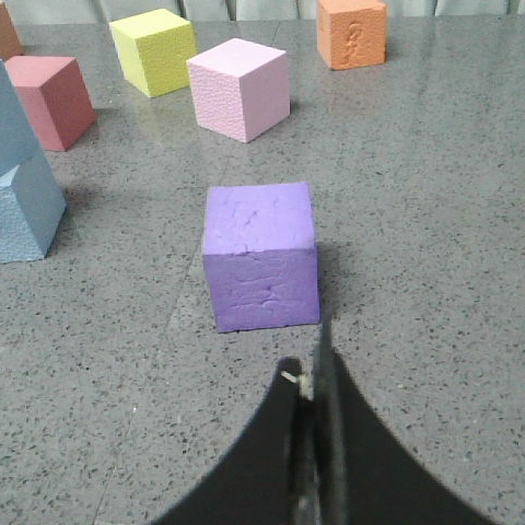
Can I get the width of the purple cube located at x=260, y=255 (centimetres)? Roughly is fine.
Approx. 6 centimetres.
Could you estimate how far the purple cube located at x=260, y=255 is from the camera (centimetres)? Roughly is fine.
Approx. 27 centimetres.
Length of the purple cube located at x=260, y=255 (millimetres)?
Approx. 81 millimetres.
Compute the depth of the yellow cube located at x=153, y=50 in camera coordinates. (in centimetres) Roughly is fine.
Approx. 52 centimetres.
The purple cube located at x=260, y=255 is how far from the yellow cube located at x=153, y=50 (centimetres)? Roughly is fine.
Approx. 34 centimetres.
